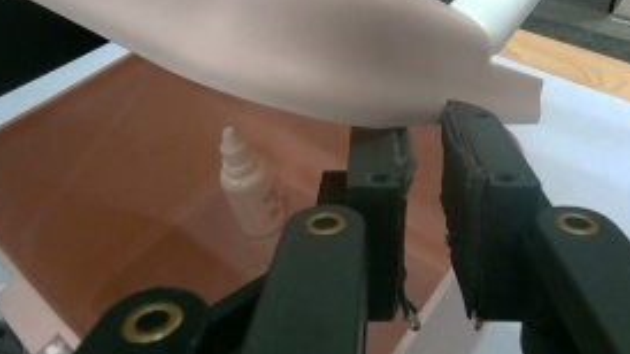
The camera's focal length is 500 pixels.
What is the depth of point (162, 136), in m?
0.310
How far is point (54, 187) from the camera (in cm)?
26.3
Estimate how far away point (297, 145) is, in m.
0.354
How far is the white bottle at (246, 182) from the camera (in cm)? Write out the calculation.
Real size: about 2.7 cm
Edge pixels: (226, 192), (267, 172)
Size in the image = sqrt((267 - 226)^2 + (192 - 172)^2) = 46 px
Distance from the camera = focal length * real size / size in the image = 500 * 2.7 / 46 = 29.3 cm
